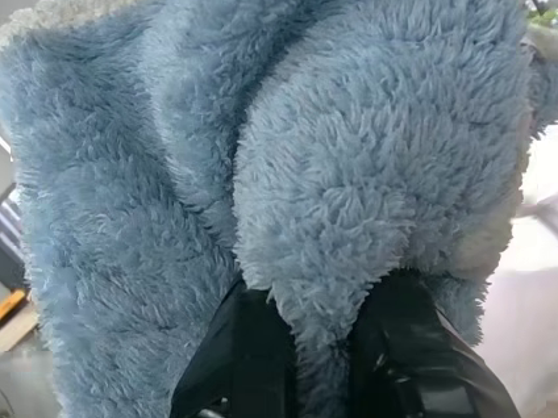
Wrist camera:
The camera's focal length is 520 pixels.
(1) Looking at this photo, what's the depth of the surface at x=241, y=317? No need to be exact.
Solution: 3 inches.
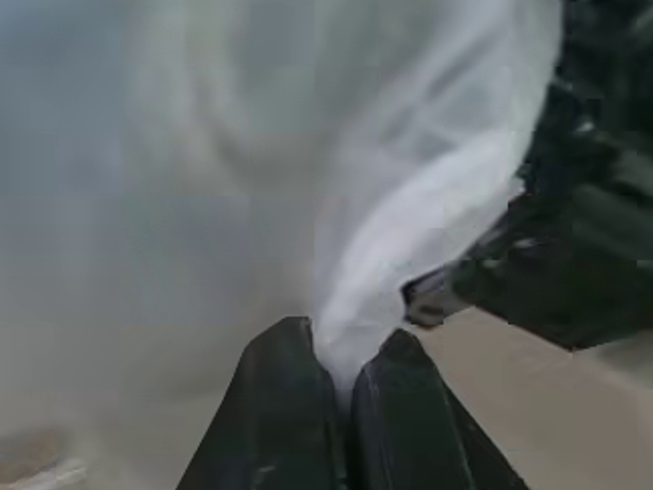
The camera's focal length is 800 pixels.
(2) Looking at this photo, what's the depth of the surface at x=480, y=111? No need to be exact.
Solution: 3 inches.
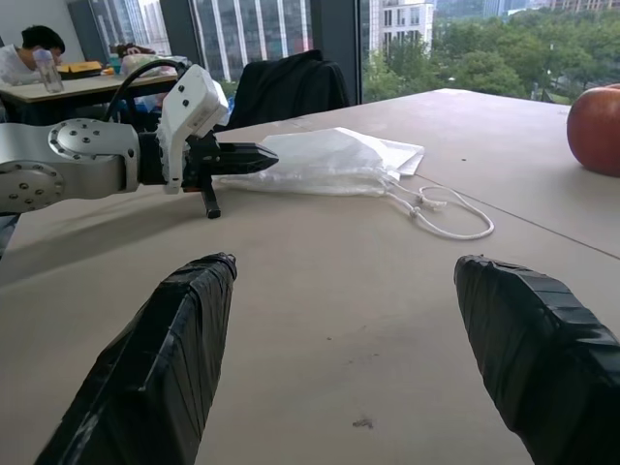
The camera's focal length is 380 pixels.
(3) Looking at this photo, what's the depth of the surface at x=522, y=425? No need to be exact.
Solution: 3 inches.
